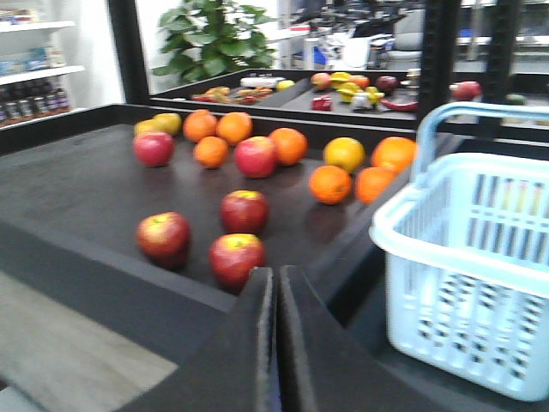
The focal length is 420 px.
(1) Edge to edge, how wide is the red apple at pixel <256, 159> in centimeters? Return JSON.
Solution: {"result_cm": 9.1}
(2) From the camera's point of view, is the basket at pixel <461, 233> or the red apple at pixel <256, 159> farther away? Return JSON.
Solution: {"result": "red apple"}
